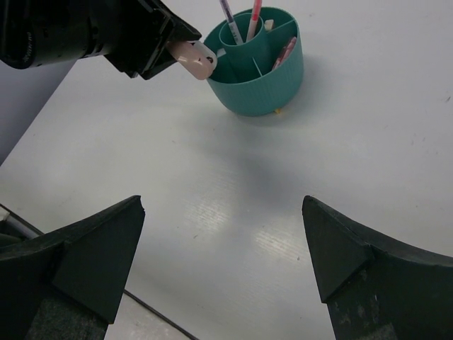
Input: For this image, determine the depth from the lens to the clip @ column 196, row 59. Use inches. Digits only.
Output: 12.6
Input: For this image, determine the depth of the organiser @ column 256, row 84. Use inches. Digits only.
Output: 14.3
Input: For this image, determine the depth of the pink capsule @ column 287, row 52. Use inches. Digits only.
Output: 15.0
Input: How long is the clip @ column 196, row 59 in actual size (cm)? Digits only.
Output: 5.0
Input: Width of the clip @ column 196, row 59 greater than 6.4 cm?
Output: no
